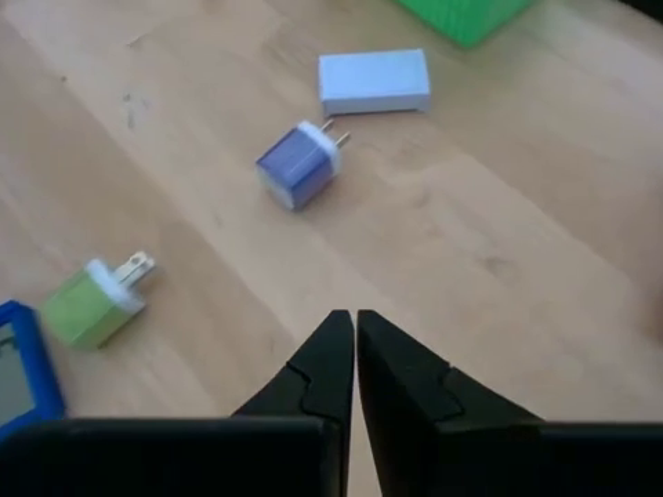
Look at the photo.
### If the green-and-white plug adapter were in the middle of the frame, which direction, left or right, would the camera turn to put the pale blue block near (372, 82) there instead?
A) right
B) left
A

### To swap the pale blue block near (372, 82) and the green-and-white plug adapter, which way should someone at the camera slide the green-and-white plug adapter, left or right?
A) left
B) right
B

